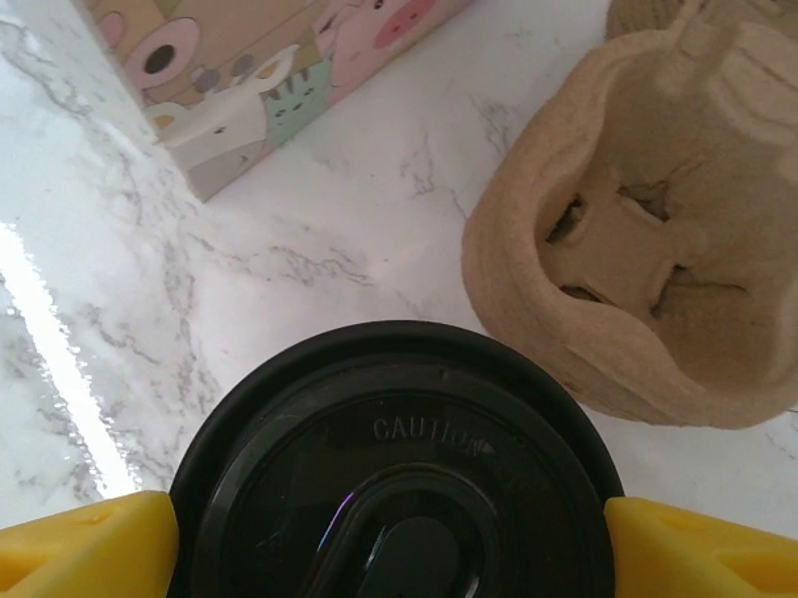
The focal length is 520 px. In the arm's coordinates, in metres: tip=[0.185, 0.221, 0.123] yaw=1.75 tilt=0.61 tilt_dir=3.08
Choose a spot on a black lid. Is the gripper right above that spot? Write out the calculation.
Black lid: at (398, 435)
Spot straight below the gripper: (386, 517)
Error right in the image ≈ 0.002 m
Error up in the image ≈ 0.015 m
Image right, in the arm's axes = (cos(yaw), sin(yaw)) = (cos(1.75), sin(1.75)) = (-0.178, 0.984)
Image up, in the arm's axes = (-sin(yaw), cos(yaw)) = (-0.984, -0.178)
Move = error right × image right + error up × image up = 0.002 × (-0.178, 0.984) + 0.015 × (-0.984, -0.178) = (-0.015, -0.001) m
New position = tip + move = (0.185, 0.221) + (-0.015, -0.001) = (0.170, 0.220) m
Distance to move = √((-0.015)² + (-0.001)²) = 0.015 m
Lined up (within 0.02 m)? 0.015 < 0.02, so yes
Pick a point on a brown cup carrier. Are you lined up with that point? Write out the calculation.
Brown cup carrier: at (648, 262)
Spot straight below the gripper: (386, 517)
Error right in the image ≈ 0.107 m
Error up in the image ≈ 0.069 m
Image right, in the arm's axes = (cos(yaw), sin(yaw)) = (cos(1.75), sin(1.75)) = (-0.178, 0.984)
Image up, in the arm's axes = (-sin(yaw), cos(yaw)) = (-0.984, -0.178)
Move = error right × image right + error up × image up = 0.107 × (-0.178, 0.984) + 0.069 × (-0.984, -0.178) = (-0.087, 0.093) m
New position = tip + move = (0.185, 0.221) + (-0.087, 0.093) = (0.098, 0.314) m
Distance to move = √((-0.087)² + 0.093²) = 0.127 m
Lined up (within 0.02 m)? 0.127 ≥ 0.02, so no
